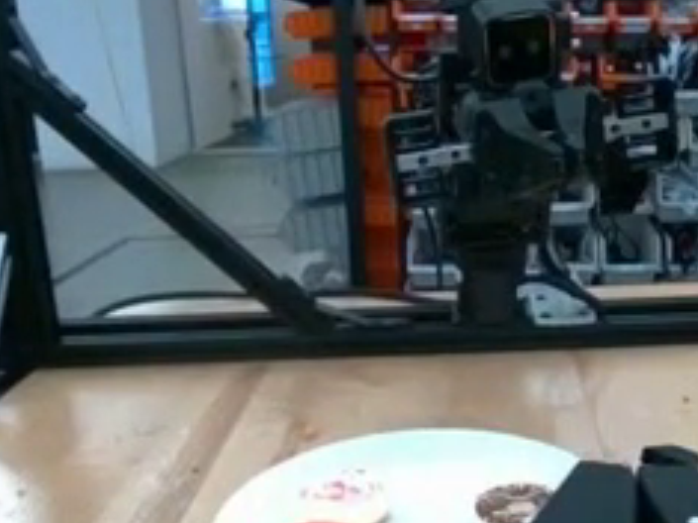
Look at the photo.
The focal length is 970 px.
From the viewpoint of this photo, the surface at (90, 66) is 4.867 m away.
Between the surface at (346, 313) and the surface at (601, 25), the one lying at greater depth is the surface at (601, 25).
As far as I can tell, the surface at (586, 500) is 0.083 m from the camera.
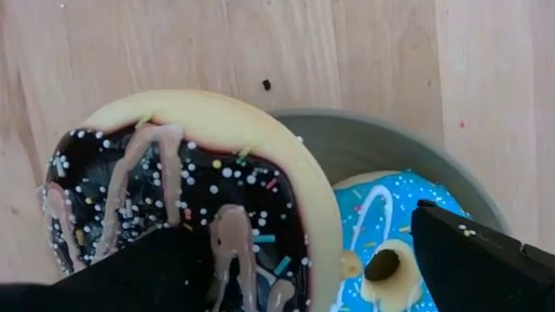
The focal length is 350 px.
From the viewpoint of this photo, the surface at (495, 281) is 0.067 m away.
Between the surface at (457, 114) and the surface at (80, 266), the one lying at greater depth is the surface at (457, 114).
As far as I can tell, the surface at (334, 247) is 0.076 m from the camera.
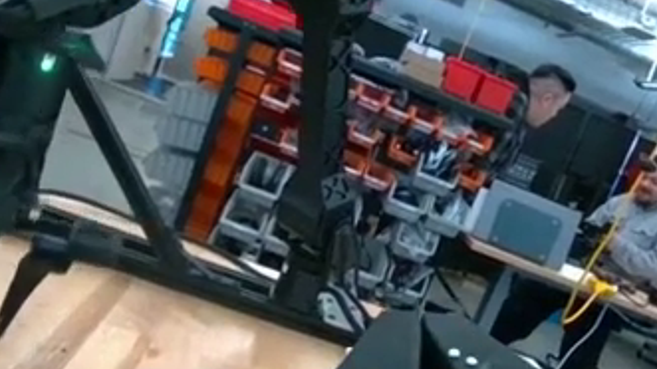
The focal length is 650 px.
From the viewpoint of this photo, the surface at (6, 62) is 0.390 m away.
Between the surface at (487, 122) and the surface at (181, 358), the one lying at greater depth is the surface at (487, 122).
As far as I can tell, the surface at (175, 32) is 4.341 m from the camera.
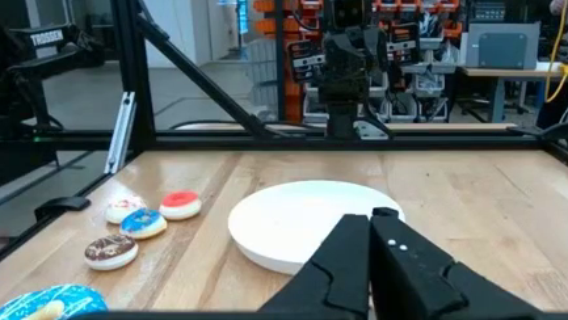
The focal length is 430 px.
From the viewpoint of this photo, the surface at (251, 46) is 2.628 m away.
Between the surface at (19, 163) and the surface at (181, 135), the one lying at greater depth is the surface at (19, 163).
As far as I can tell, the surface at (152, 190) is 0.601 m from the camera.
